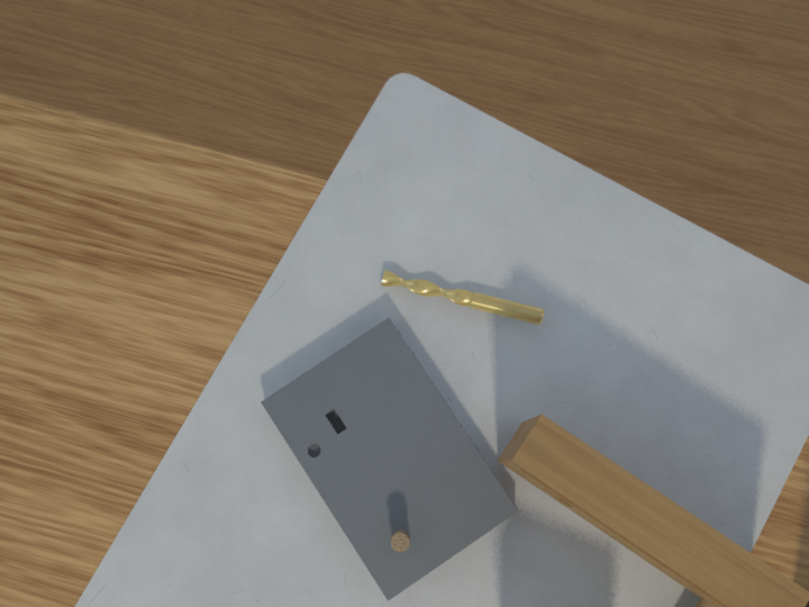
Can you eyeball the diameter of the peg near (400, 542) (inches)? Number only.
0.4
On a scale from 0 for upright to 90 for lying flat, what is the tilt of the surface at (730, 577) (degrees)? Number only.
90
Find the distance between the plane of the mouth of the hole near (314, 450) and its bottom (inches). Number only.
0.2
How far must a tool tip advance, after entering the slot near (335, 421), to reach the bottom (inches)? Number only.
0.5
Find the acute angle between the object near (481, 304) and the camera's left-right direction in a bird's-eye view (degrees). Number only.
14
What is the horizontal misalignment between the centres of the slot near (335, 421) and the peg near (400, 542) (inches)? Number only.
3.0
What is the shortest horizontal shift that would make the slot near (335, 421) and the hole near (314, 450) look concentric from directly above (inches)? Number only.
0.8
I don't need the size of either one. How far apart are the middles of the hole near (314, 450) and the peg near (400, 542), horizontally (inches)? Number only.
2.7
